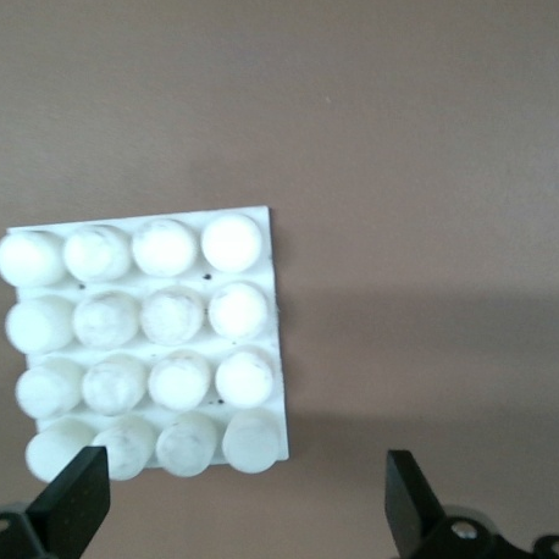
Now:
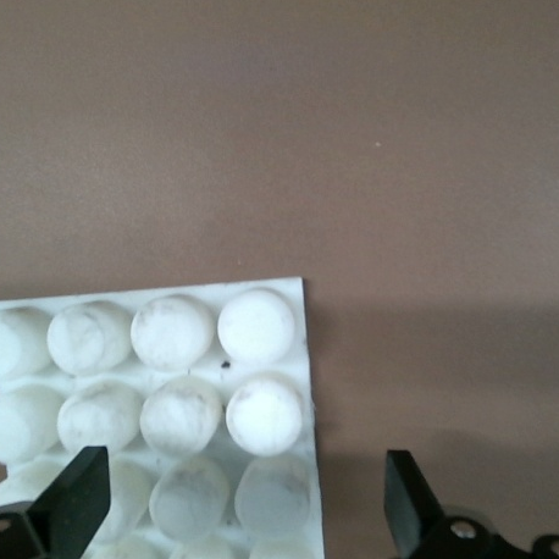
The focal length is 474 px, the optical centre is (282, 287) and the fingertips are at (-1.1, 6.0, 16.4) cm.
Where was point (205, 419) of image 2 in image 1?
[192, 315]
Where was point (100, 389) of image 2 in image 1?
[108, 294]
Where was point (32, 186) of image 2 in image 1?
[43, 130]
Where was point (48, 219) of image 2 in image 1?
[57, 158]
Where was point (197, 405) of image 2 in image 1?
[186, 303]
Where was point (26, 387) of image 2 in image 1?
[45, 296]
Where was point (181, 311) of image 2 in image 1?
[172, 229]
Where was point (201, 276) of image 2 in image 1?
[187, 206]
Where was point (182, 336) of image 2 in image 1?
[173, 250]
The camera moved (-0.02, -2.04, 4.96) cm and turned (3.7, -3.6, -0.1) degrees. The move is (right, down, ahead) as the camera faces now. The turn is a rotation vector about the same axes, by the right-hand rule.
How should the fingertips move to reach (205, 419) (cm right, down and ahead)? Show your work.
Match in image 1: (192, 315)
Lens distortion: small
With the camera's turn undone = (192, 315) rotated by (-3.7, 3.6, 0.1) degrees = (222, 345)
Disparity in y = 345 − 419 = -74 px
Pixels from centre = 345 − 287 = 58 px
Depth = (focal length × move down − pixels from centre × move ahead) / disparity = (474 × (-2.04) − 58 × 4.96) / (-74) = (-966.96 − 287.68) / (-74) = -1254.64 / (-74) = 17.0 cm
Right of the camera = (x − centre x) × depth / focal length = (205 − 282) × 17.0 / 474 = -2.8 cm
Down from the camera = (y − centre y) × depth / focal length = (419 − 287) × 17.0 / 474 = 4.7 cm
From the fingertips = (right, down, depth) − fingertips = (-2.8, 4.7, 17.0) − (-1.1, 6.0, 16.4) = (-1.7, -1.3, 0.6) cm
Between the fingers? maybe
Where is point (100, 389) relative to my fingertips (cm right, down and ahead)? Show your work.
Match in image 1: (108, 294)
Lens distortion: small
With the camera's turn undone = (108, 294) rotated by (-3.7, 3.6, 0.1) degrees = (141, 324)
Disparity in y = 324 − 389 = -65 px
Pixels from centre = 324 − 287 = 37 px
Depth = (focal length × move down − pixels from centre × move ahead) / disparity = (474 × (-2.04) − 37 × 4.96) / (-65) = (-966.96 − 183.52) / (-65) = -1150.48 / (-65) = 17.7 cm
Right of the camera = (x − centre x) × depth / focal length = (100 − 282) × 17.7 / 474 = -6.8 cm
Down from the camera = (y − centre y) × depth / focal length = (389 − 287) × 17.7 / 474 = 3.8 cm
From the fingertips = (right, down, depth) − fingertips = (-6.8, 3.8, 17.7) − (-1.1, 6.0, 16.4) = (-5.7, -2.2, 1.3) cm
Between the fingers? no
